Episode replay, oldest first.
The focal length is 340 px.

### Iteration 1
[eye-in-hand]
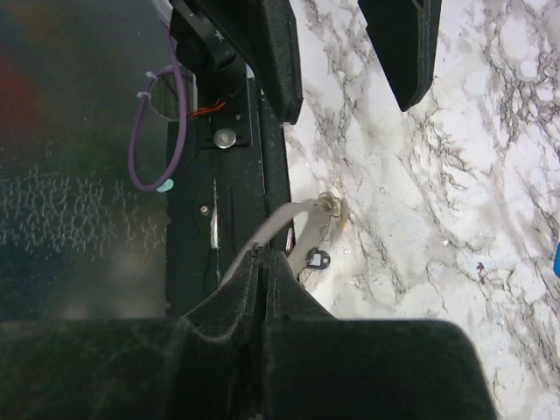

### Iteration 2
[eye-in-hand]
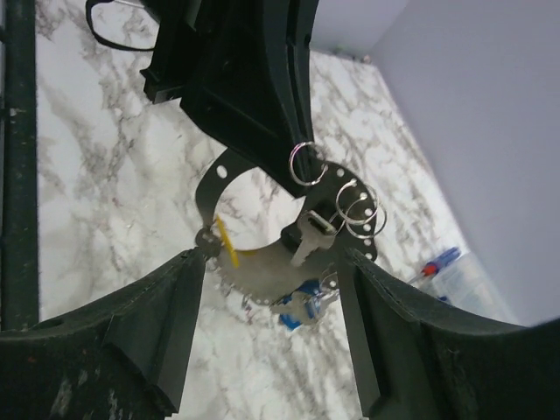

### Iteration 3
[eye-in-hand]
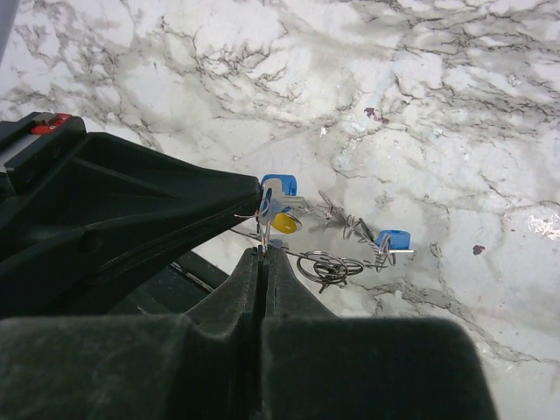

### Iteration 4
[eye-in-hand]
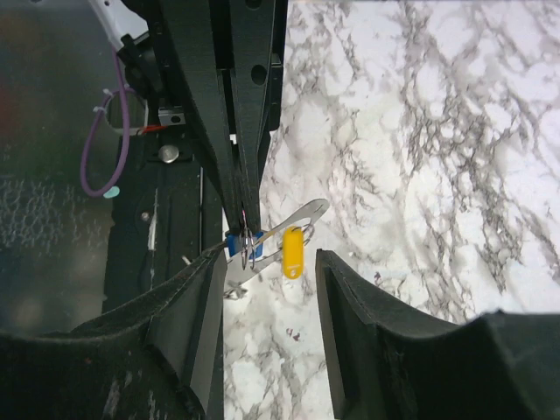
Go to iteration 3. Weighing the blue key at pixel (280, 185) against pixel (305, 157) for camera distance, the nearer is the blue key at pixel (280, 185).
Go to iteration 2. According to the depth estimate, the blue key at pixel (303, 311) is 10in from the camera.
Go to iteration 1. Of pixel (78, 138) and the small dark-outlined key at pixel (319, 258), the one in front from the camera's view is the small dark-outlined key at pixel (319, 258).
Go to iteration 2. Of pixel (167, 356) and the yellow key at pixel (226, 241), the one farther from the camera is the yellow key at pixel (226, 241).
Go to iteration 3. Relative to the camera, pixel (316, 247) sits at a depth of 13in.
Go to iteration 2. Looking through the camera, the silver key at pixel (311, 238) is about 8in away.
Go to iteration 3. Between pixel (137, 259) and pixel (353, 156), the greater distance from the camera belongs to pixel (353, 156).
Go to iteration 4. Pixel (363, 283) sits 4in from the camera.
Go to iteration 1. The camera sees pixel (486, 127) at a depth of 18in.
